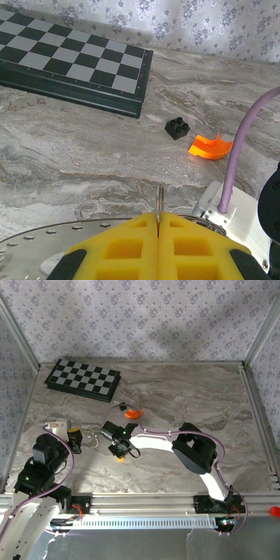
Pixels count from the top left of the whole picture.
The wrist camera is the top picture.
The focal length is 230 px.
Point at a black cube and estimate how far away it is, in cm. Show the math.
Pixel: (177, 127)
Endpoints: (169, 120), (184, 136)
Size in the image = √((184 - 169)² + (136 - 120)²) = 22 px
Actual size ≈ 4.0 cm
Distance = focal length · actual size / size in the image = 230 · 4.0 / 22 = 41.8 cm
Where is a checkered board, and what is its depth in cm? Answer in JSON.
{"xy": [58, 55], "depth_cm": 41.7}
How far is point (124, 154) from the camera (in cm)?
36.4
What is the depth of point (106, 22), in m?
0.56
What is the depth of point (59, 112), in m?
0.39
